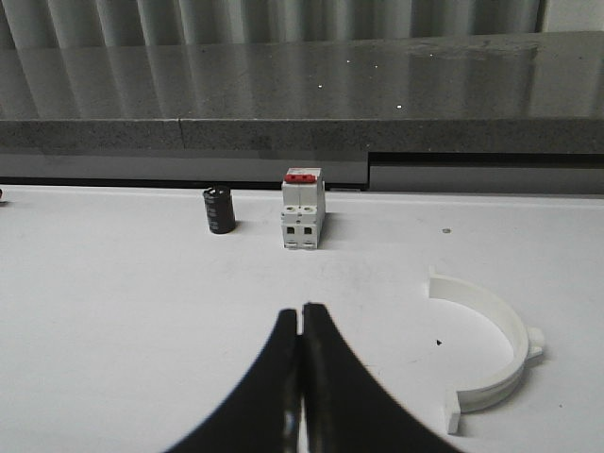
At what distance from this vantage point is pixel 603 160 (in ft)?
1.74

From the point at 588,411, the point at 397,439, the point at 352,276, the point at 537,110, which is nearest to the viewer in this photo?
the point at 397,439

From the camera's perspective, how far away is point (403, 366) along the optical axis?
0.33 metres

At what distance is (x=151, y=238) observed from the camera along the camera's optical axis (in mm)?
511

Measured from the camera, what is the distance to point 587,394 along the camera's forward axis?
30.2 cm

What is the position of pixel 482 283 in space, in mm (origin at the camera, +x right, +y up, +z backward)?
(161, -60, -410)

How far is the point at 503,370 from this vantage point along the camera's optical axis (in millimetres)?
299

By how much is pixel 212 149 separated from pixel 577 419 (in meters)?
0.45

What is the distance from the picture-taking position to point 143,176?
638 mm

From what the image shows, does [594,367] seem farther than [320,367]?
Yes

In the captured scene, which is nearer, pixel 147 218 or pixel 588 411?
pixel 588 411

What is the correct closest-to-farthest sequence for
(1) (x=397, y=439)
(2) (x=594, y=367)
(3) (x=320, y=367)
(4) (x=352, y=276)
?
(1) (x=397, y=439) → (3) (x=320, y=367) → (2) (x=594, y=367) → (4) (x=352, y=276)

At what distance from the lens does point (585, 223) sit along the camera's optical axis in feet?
1.60

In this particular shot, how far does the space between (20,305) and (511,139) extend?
51.3cm

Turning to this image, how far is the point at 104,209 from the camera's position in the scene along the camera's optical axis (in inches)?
22.85

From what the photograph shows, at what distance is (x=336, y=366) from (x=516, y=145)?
0.49 meters

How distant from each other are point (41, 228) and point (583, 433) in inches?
21.65

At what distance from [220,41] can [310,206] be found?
764mm

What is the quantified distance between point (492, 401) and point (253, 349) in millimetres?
167

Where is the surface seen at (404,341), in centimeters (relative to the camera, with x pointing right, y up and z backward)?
(8.0, -9.5, -35.3)

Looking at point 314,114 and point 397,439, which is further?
point 314,114

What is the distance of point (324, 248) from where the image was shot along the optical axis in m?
0.47

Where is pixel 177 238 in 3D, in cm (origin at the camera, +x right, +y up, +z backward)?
(-13.2, -2.5, -50.6)
